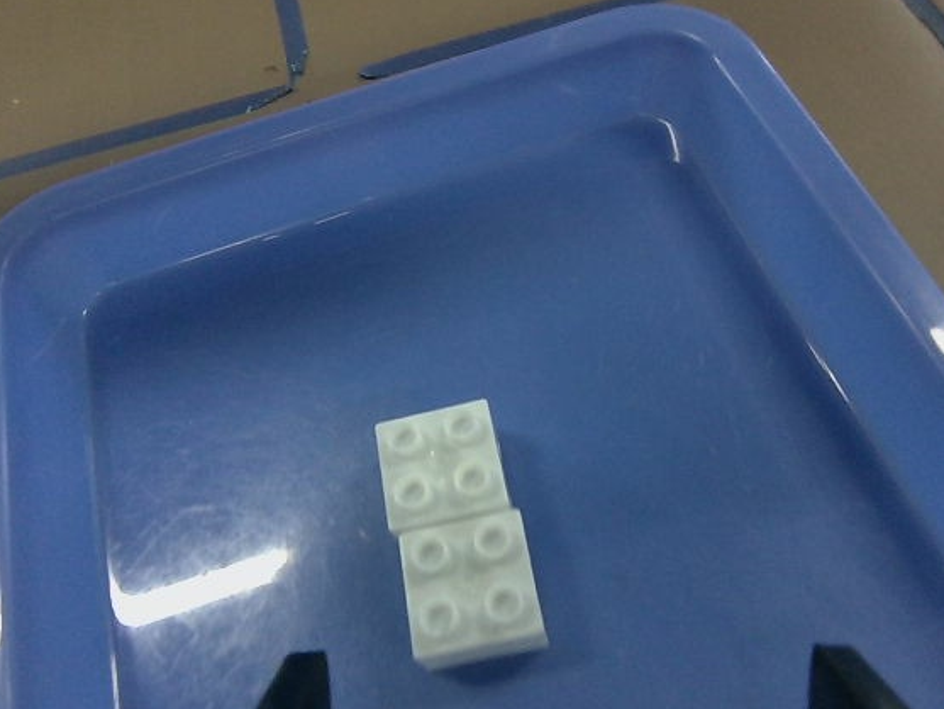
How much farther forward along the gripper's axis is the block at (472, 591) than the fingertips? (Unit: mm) 33 millimetres in the pointing direction.
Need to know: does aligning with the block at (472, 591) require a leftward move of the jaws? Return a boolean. True
